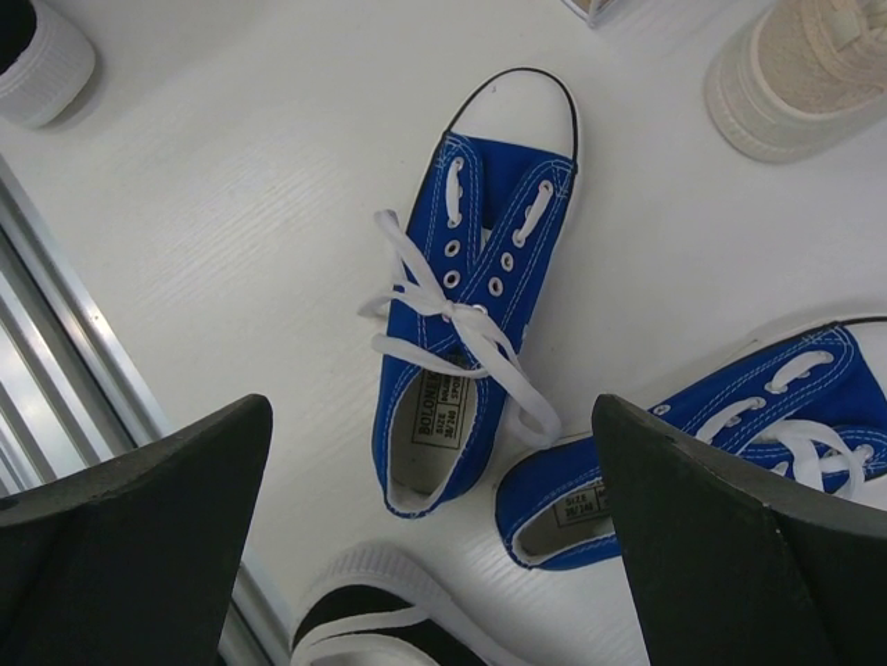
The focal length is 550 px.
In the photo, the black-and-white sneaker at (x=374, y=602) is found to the left of the gripper.
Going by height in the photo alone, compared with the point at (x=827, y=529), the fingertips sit higher.
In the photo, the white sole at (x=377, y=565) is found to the left of the gripper.
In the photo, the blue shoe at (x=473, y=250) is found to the right of the gripper.
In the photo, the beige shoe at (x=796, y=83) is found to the right of the gripper.
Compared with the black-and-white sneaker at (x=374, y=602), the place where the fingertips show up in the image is higher.
